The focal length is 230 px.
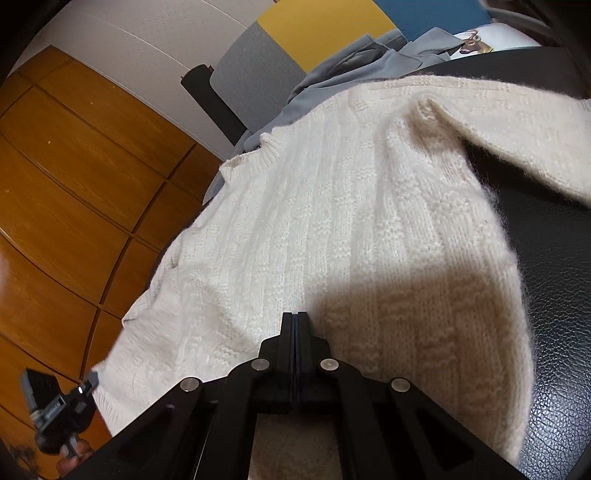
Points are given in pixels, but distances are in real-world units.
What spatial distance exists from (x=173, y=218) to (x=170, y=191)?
0.173 metres

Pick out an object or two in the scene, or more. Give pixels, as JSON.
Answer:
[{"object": "sweater", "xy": [332, 221]}, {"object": "grey garment", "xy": [351, 59]}]

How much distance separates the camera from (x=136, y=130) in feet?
3.126

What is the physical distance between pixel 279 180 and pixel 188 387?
0.726 feet

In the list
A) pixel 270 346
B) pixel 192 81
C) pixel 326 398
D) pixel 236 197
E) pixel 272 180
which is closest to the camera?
pixel 326 398

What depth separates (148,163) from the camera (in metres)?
1.024

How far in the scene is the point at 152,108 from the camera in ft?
3.374

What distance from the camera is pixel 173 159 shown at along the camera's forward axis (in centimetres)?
115.9

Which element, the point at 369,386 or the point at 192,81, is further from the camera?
the point at 192,81

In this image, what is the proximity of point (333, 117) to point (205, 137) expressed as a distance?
1382 millimetres

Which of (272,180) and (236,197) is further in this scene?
(236,197)

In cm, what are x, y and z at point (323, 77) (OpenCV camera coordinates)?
(8.4, -56.3, 53.4)

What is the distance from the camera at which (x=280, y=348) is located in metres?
0.096

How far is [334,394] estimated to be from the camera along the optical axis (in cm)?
7.0

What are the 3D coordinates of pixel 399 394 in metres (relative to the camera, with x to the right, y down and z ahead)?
(0.036, 0.047, 0.063)

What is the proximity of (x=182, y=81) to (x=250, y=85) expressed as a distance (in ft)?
1.545

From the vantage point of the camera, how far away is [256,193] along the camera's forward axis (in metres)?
0.270

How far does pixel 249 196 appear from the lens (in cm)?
27.8
